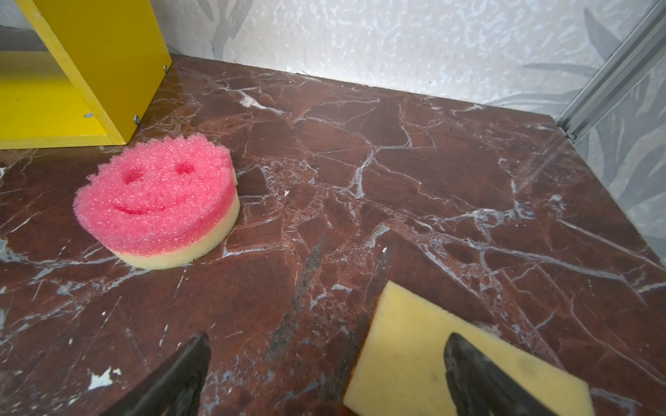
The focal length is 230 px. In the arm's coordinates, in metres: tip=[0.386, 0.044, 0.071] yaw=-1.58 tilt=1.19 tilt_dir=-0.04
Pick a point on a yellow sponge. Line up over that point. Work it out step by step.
Yellow sponge: at (399, 379)
Spot straight below the gripper: (315, 372)
Error right in the image ≈ 0.045 m
Error up in the image ≈ -0.006 m
Image right, in the arm's axes = (cos(yaw), sin(yaw)) = (cos(-1.58), sin(-1.58)) = (-0.009, -1.000)
Image up, in the arm's axes = (-sin(yaw), cos(yaw)) = (1.000, -0.009)
Move = error right × image right + error up × image up = 0.045 × (-0.009, -1.000) + (-0.006) × (1.000, -0.009) = (-0.006, -0.045) m
Target = tip + move = (0.386, 0.044) + (-0.006, -0.045) = (0.380, -0.001) m
Length of the move = √((-0.006)² + (-0.045)²) = 0.045 m
Lined up before moving (within 0.02 m)? 0.045 ≥ 0.02, so no
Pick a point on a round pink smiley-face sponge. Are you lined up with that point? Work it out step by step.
Round pink smiley-face sponge: at (158, 205)
Spot straight below the gripper: (315, 372)
Error right in the image ≈ -0.113 m
Error up in the image ≈ 0.088 m
Image right, in the arm's axes = (cos(yaw), sin(yaw)) = (cos(-1.58), sin(-1.58)) = (-0.009, -1.000)
Image up, in the arm's axes = (-sin(yaw), cos(yaw)) = (1.000, -0.009)
Move = error right × image right + error up × image up = -0.113 × (-0.009, -1.000) + 0.088 × (1.000, -0.009) = (0.089, 0.112) m
Target = tip + move = (0.386, 0.044) + (0.089, 0.112) = (0.475, 0.156) m
Length of the move = √(0.089² + 0.112²) = 0.143 m
Lined up (within 0.02 m)? 0.143 ≥ 0.02, so no
